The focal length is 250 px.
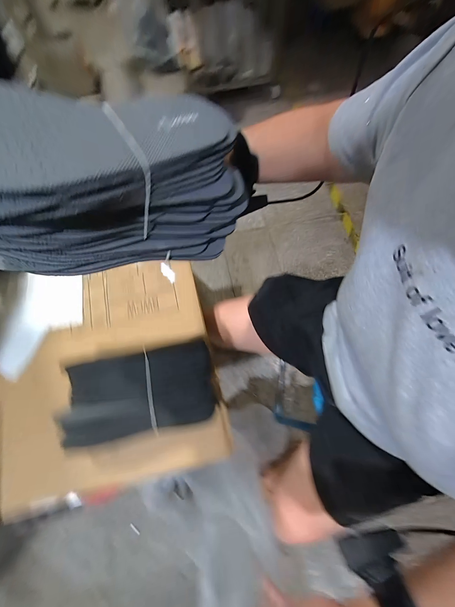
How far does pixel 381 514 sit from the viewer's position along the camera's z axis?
40.5cm

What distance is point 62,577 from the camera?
801mm

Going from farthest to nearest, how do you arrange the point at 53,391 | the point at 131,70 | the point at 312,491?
1. the point at 131,70
2. the point at 312,491
3. the point at 53,391

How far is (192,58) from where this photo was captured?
1586mm

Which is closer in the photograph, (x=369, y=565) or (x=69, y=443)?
(x=369, y=565)

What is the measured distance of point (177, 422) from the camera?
370 mm

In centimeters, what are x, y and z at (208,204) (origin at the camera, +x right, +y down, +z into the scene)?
(-1.8, -9.6, 24.0)

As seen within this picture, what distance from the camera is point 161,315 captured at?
49.0cm

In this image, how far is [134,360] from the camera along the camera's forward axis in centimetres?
41.5

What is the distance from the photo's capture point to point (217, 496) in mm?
486

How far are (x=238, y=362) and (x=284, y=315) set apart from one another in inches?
23.70

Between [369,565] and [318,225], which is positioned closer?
[369,565]

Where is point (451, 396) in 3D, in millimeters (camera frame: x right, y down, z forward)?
(168, 70, 185)

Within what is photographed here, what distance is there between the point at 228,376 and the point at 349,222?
95.9 centimetres

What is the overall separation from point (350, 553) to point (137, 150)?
45.8 centimetres

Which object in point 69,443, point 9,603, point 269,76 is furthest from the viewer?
point 269,76

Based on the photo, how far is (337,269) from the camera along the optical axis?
1.169 m

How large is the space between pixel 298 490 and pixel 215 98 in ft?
6.498

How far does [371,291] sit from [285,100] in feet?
6.538

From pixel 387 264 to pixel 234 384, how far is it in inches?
33.77

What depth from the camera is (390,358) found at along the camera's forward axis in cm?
22.2

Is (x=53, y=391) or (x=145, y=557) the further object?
(x=145, y=557)

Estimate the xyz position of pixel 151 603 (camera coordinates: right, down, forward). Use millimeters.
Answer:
(-238, 942, 774)
